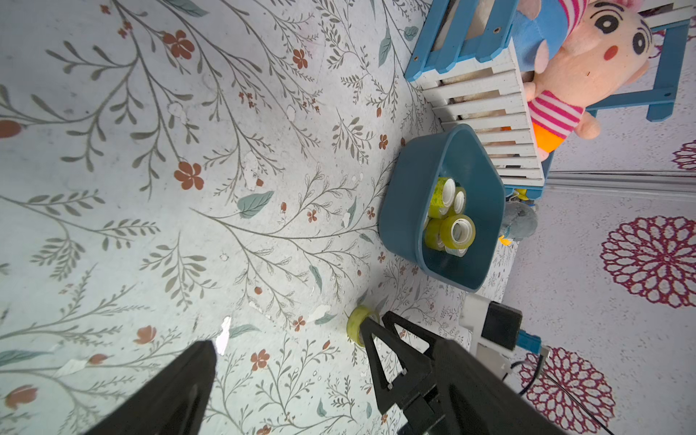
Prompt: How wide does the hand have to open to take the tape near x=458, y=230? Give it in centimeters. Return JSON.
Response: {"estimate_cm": 5.2}

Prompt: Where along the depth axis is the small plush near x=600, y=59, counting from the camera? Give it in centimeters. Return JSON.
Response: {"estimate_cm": 29.6}

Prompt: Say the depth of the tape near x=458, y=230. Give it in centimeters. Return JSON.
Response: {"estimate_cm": 38.1}

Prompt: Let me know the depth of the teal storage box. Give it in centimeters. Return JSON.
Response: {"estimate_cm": 34.2}

